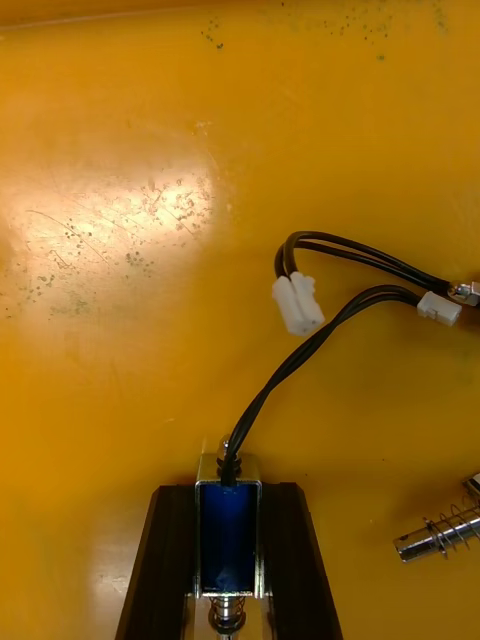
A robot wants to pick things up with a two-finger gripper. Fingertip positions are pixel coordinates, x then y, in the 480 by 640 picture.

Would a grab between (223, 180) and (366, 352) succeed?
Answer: Yes

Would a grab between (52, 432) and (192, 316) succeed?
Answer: No

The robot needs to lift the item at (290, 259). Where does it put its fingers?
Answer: [[268, 185], [357, 321]]

